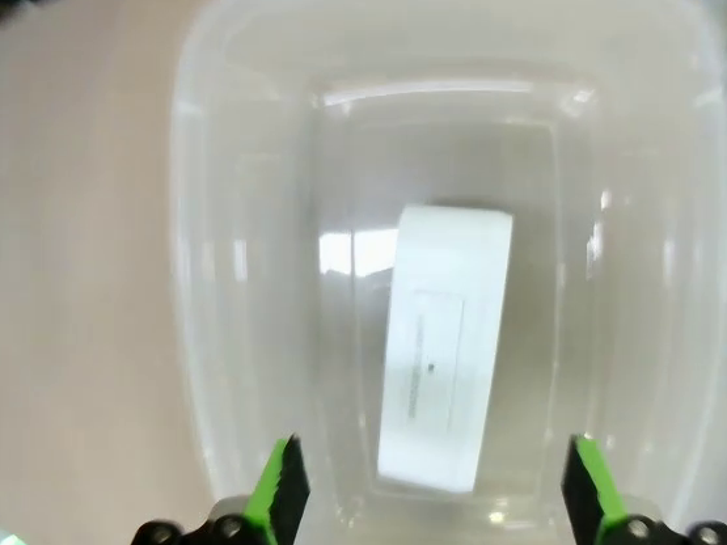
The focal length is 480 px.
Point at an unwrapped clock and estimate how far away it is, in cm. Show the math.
Position in the image: (446, 346)
Opposite edges: (386, 342), (495, 354)
Span in the image = √((495 − 386)² + (354 − 342)²) = 110 px
True span ≈ 4.8 cm
Depth = focal length × true span ÷ span in the image = 480 × 4.8 ÷ 110 = 20.9 cm
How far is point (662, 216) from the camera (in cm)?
23.6
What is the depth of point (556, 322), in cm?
26.6
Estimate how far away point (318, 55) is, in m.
0.25
